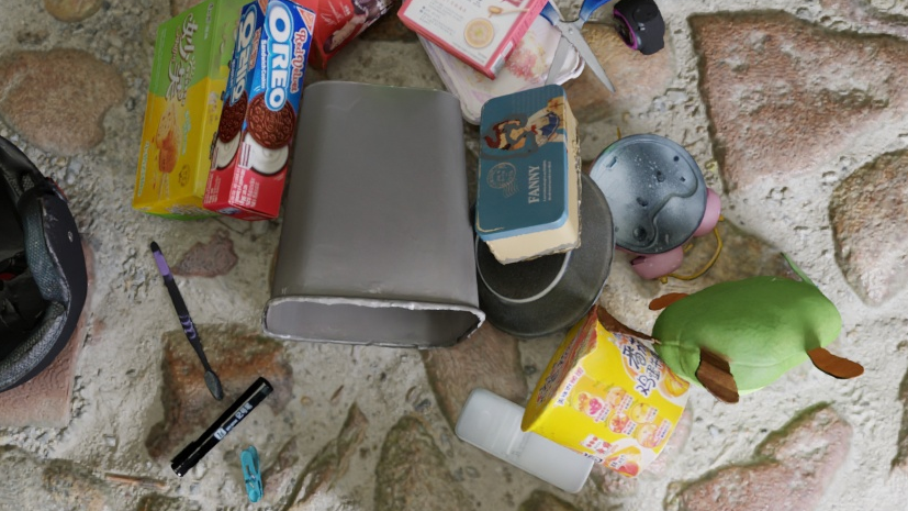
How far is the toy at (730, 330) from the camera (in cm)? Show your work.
Edge pixels: (598, 309), (862, 371)
Actual size ≈ 24.4 cm
Size in pixels = sqrt((862 - 598)^2 + (371 - 309)^2) = 271 px
Focal length ≈ 1010 px
Distance = focal length * actual size / size in pixels = 1010 * 24.4 / 271 = 90.9 cm
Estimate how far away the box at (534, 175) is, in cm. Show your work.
Edge pixels: (530, 88), (529, 260)
Actual size ≈ 15.9 cm
Size in pixels = sqrt((530 - 529)^2 + (260 - 88)^2) = 172 px
Distance = focal length * actual size / size in pixels = 1010 * 15.9 / 172 = 93.4 cm
